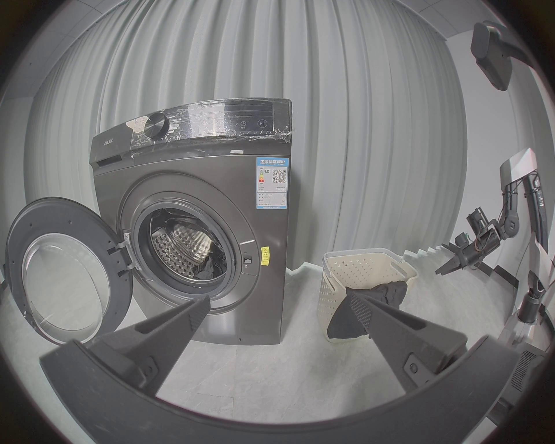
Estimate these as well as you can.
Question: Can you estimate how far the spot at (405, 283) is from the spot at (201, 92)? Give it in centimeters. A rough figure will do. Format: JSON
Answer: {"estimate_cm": 134}

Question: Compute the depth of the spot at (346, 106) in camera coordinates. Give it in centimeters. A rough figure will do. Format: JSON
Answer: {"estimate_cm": 70}

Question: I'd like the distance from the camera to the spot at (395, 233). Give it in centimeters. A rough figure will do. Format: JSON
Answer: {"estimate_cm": 103}

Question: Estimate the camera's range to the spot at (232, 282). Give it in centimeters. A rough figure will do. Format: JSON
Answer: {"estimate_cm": 40}

